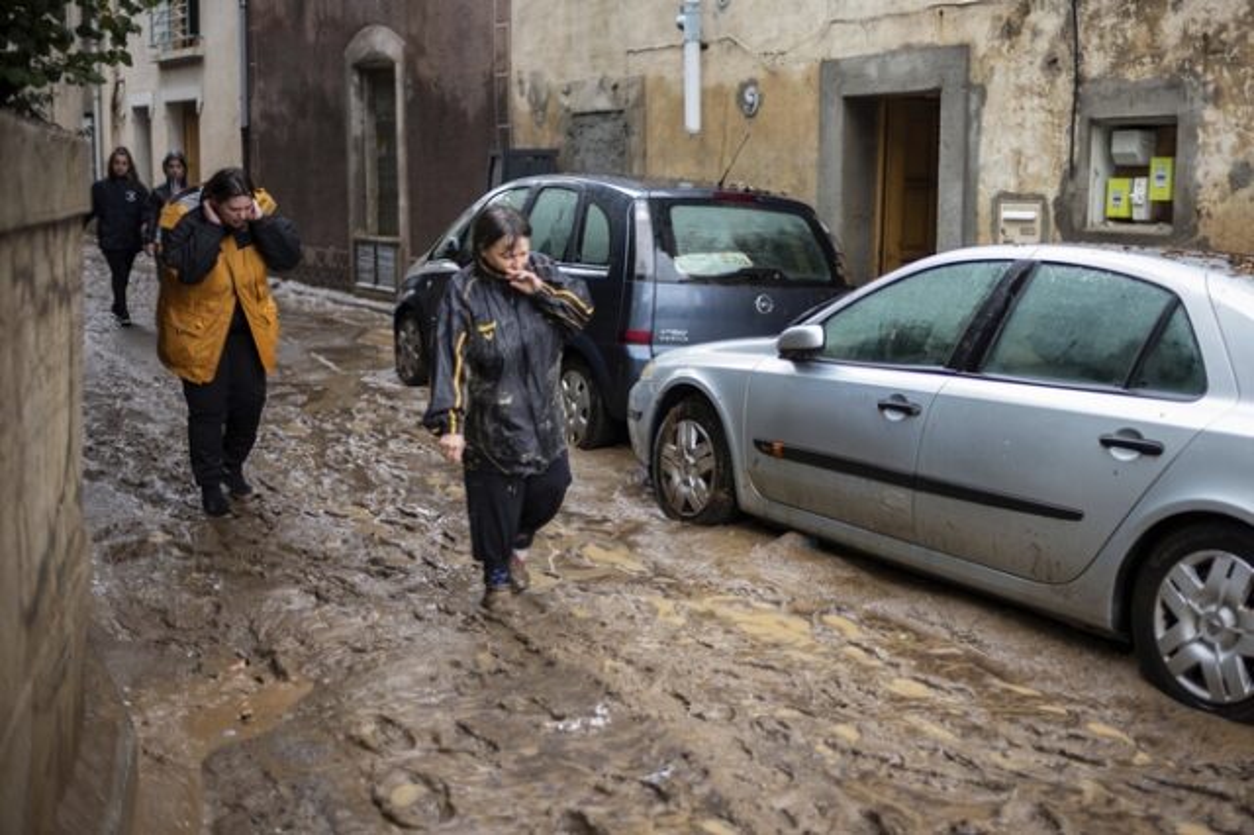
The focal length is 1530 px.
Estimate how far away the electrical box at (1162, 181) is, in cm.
894.5
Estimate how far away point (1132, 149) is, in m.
9.094
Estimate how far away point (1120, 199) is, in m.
9.211
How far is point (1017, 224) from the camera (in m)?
9.773
